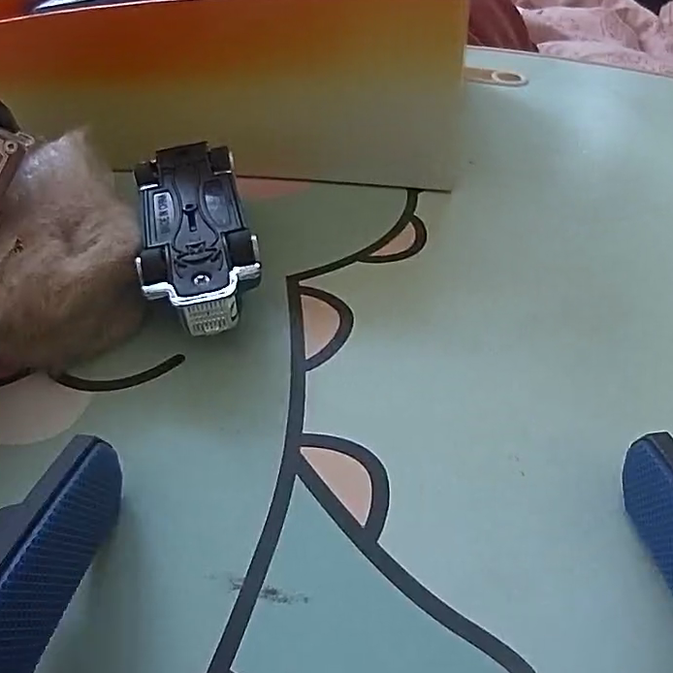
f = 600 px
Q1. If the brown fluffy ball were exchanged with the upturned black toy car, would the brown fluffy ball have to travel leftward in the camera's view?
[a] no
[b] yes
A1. a

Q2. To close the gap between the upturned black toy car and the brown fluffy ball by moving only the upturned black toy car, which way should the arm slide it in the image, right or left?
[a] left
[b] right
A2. a

